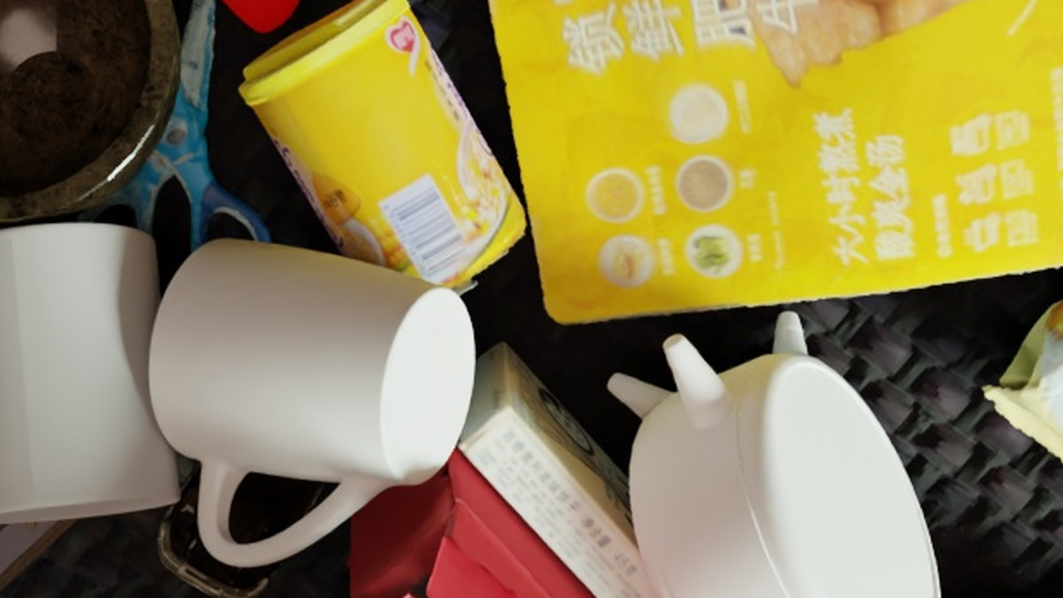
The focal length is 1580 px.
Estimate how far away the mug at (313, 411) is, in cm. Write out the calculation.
Edges: (267, 242), (267, 566)
True size ≈ 11.2 cm
Size in the image = 566 − 242 = 324 px
Distance = focal length × true size ÷ size in the image = 1580 × 11.2 ÷ 324 = 54.6 cm
